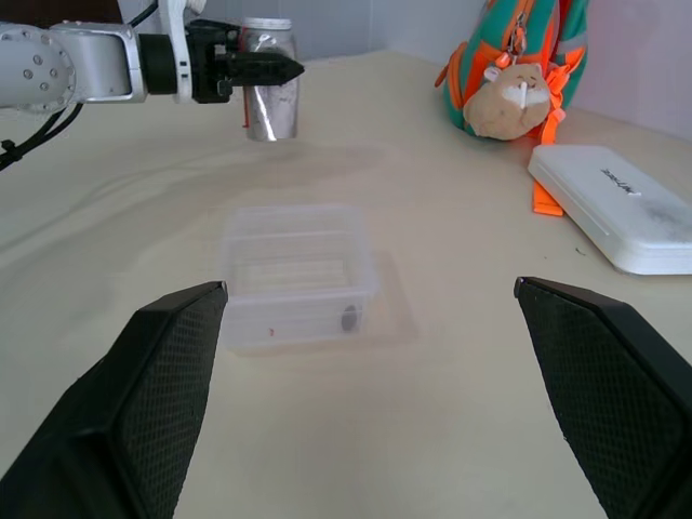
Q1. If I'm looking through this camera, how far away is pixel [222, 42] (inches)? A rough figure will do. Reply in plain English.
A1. Along the camera's viewing axis, pixel [222, 42] is 14 in out.

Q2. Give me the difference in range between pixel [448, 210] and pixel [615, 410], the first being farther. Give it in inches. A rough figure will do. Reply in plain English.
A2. The camera's distance to pixel [448, 210] is greater than its distance to pixel [615, 410] by 13 in.

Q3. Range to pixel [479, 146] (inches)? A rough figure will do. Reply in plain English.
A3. From the lens, pixel [479, 146] is about 20 in away.

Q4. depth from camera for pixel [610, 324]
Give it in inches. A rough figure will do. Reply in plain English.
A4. From the lens, pixel [610, 324] is about 3 in away.

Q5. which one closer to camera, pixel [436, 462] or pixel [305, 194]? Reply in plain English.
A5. Looking at pixel [436, 462] and pixel [305, 194], what sits nearer the lens is pixel [436, 462].

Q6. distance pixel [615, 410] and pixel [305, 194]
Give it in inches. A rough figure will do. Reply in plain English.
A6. In the real scene, pixel [615, 410] and pixel [305, 194] are separated by 15 in, point to point.

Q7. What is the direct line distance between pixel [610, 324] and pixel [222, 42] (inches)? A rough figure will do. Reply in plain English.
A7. Going straight from pixel [610, 324] to pixel [222, 42] covers 14 in.

